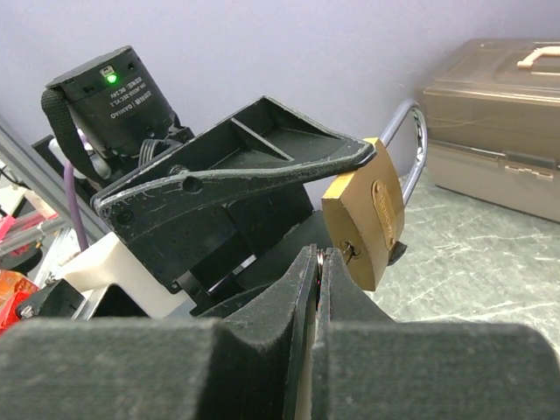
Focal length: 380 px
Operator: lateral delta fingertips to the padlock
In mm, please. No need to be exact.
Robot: Just about 17 millimetres right.
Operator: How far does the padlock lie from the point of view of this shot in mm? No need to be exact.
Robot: Around 158 millimetres.
